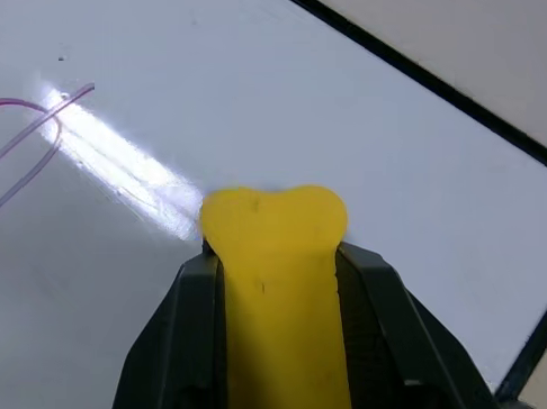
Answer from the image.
**Question:** Report the depth value at the point at (208, 5). (Unit: inches) Leave out the unit.
**Answer:** 5.1

**Question:** Depth of the point at (528, 190) from the viewer in inches? Leave out the unit.
**Answer:** 4.8

**Question:** Which one's nearer, the point at (250, 125) or the point at (222, 216)?
**Answer:** point at (222, 216)

**Question:** In the actual world, the point at (222, 216) is how far from the point at (250, 125) in inches? Leave out the unit.
**Answer:** 1.3

**Question:** Estimate depth: the point at (295, 280). (Unit: inches) Leave out the unit.
**Answer:** 3.7

**Question:** distance camera the point at (161, 81)
(Unit: inches) Leave out the unit.
**Answer:** 4.8

**Question:** If I'm looking through this camera, how far away is the point at (351, 388) in inches? Leave out the unit.
**Answer:** 3.2

**Question:** How far is it from the point at (208, 5) over to the point at (351, 388) in inches? Leave out the unit.
**Answer:** 4.3

